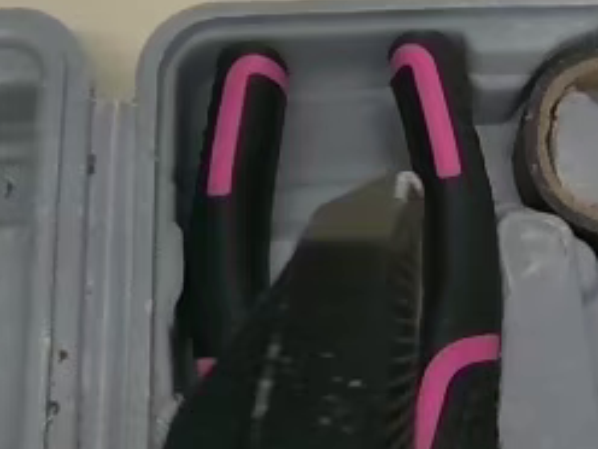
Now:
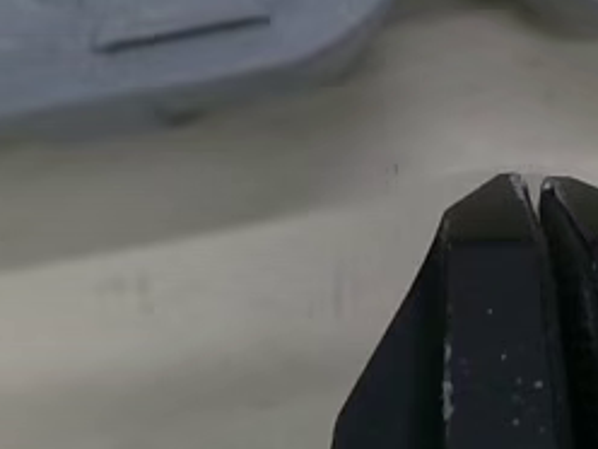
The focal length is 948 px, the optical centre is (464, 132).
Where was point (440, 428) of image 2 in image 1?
on the gripper
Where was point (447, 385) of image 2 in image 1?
on the gripper
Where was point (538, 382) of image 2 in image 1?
on the gripper
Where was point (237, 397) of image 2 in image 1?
out of view
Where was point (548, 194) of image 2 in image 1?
on the gripper
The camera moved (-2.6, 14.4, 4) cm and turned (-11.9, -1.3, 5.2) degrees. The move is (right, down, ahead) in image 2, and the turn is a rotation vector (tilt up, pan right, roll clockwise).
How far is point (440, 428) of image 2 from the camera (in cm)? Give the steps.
Match in image 1: it moves with the camera, so can't triangulate
Estimated depth ~ 6.2 cm
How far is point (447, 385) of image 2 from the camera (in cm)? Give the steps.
Match in image 1: it moves with the camera, so can't triangulate
Estimated depth ~ 6.3 cm
